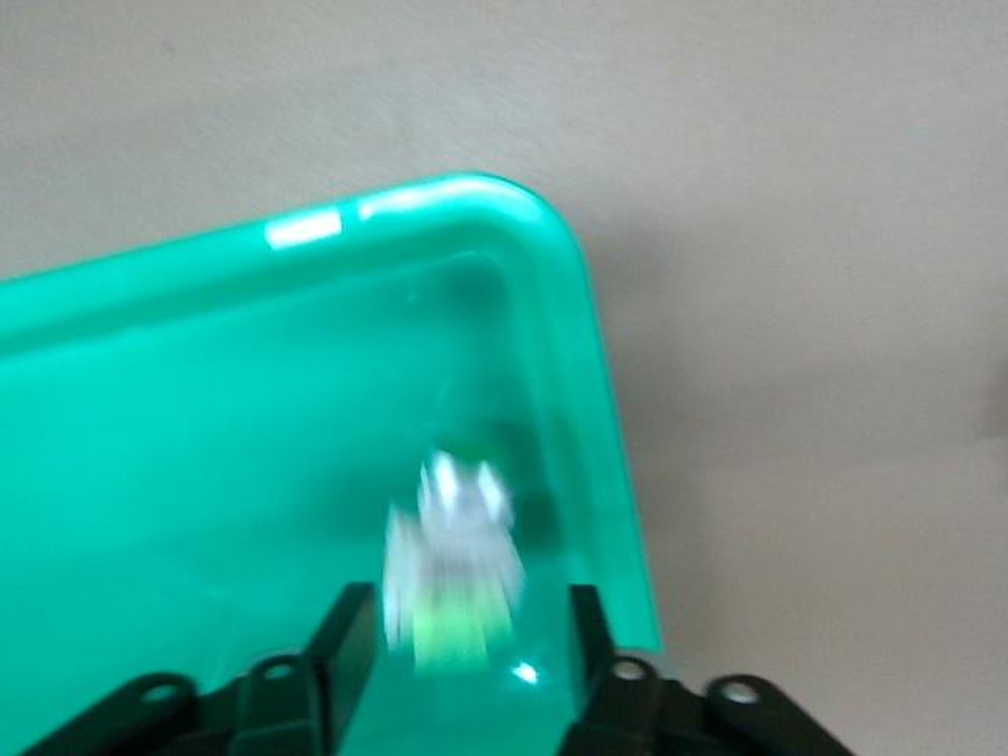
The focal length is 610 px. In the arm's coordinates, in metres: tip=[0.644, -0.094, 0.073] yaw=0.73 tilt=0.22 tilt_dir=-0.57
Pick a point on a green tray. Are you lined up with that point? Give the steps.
Green tray: at (191, 410)
Going straight down, the gripper lands at: (469, 510)
Offset right in the picture: about -0.101 m
Offset up in the picture: about 0.035 m
Picture right, in the arm's axes = (cos(yaw), sin(yaw)) = (cos(0.73), sin(0.73)) = (0.745, 0.667)
Picture up, in the arm's axes = (-sin(yaw), cos(yaw)) = (-0.667, 0.745)
Move = offset right * picture right + offset up * picture up = -0.101 * (0.745, 0.667) + 0.035 * (-0.667, 0.745) = (-0.099, -0.041) m
Target = tip + move = (0.644, -0.094) + (-0.099, -0.041) = (0.545, -0.135) m
Length of the move = sqrt((-0.099)^2 + (-0.041)^2) = 0.107 m
Lined up (within 0.02 m)? 0.107 >= 0.02, so no
